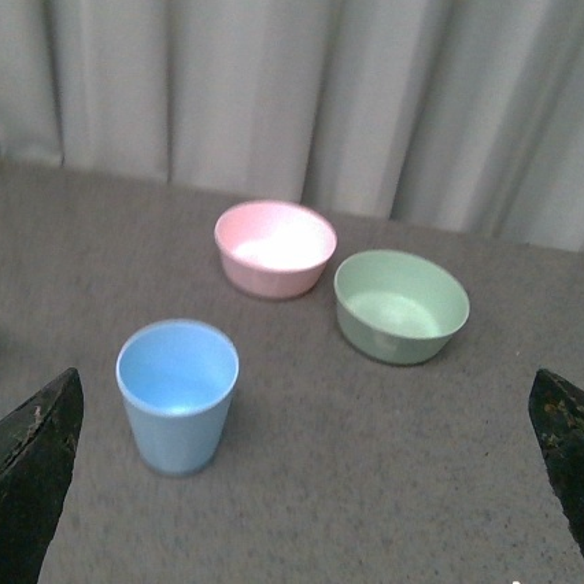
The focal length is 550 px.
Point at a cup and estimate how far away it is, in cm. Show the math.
Pixel: (177, 368)
Opposite edges: (177, 320), (177, 475)
Apparent span = 475 − 320 = 155 px
True span ≈ 10.2 cm
Depth = focal length × true span / apparent span = 550 × 10.2 / 155 = 36.2 cm
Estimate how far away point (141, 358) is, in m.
0.37
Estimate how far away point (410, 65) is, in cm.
56.8
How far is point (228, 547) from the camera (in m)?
0.33
